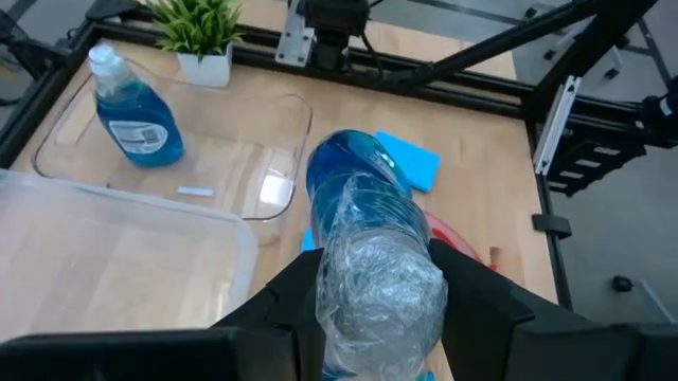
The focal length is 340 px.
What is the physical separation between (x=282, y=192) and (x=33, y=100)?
361mm

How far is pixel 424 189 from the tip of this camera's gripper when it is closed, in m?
0.397

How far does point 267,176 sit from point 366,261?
40.8cm

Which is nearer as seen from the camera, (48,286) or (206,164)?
(48,286)

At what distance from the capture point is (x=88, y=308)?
366 millimetres

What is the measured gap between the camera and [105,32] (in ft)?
1.749

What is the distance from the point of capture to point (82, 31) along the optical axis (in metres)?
0.519

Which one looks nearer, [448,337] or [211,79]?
[448,337]

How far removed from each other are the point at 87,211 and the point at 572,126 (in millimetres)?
762

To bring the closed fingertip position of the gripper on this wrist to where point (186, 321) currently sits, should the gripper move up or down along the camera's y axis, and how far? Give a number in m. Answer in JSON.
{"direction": "down", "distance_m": 0.120}

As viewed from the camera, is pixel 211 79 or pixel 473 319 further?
pixel 211 79

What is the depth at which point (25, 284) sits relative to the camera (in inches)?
14.50

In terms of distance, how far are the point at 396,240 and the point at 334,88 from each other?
521 mm

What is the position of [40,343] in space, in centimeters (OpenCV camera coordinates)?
(-3.2, 1.6, 3.6)

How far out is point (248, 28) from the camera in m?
0.581

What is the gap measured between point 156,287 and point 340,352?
0.379m

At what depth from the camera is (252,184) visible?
18.32 inches

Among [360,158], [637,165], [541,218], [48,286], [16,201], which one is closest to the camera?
[360,158]

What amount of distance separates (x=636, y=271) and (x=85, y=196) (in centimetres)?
196.9

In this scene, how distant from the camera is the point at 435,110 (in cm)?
58.5

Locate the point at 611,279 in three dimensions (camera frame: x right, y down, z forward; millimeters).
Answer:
(1157, 366, 1454)

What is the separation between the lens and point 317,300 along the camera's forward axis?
3.13 inches

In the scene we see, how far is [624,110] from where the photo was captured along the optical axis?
627 millimetres

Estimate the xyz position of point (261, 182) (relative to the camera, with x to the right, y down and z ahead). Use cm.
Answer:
(-11.0, -1.6, 46.8)

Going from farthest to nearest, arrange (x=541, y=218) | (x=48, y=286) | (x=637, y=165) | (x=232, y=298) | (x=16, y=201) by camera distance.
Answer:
(x=637, y=165) → (x=541, y=218) → (x=16, y=201) → (x=48, y=286) → (x=232, y=298)

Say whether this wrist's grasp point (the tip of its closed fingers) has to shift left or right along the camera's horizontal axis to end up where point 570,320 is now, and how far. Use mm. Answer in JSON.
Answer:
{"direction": "right", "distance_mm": 29}

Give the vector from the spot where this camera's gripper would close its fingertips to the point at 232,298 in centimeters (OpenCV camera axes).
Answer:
(-9.2, 5.9, 14.7)
